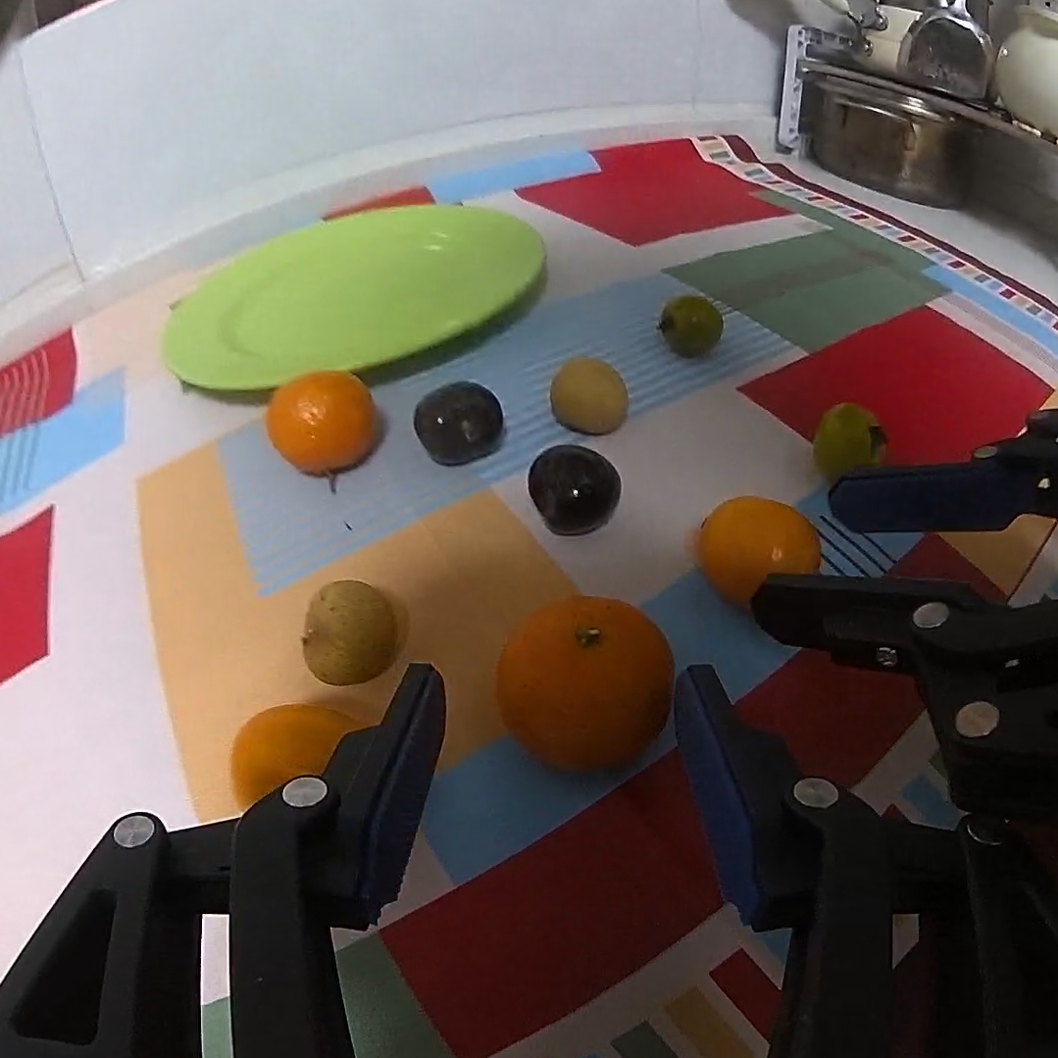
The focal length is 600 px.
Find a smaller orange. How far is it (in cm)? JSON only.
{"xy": [758, 545], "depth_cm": 15.0}
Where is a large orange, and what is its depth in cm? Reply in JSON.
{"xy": [583, 684], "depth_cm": 12.0}
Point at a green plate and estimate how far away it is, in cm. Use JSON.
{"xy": [356, 290], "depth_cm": 31.0}
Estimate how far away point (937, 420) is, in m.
0.228
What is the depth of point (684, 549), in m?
0.183
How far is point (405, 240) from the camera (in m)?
0.347
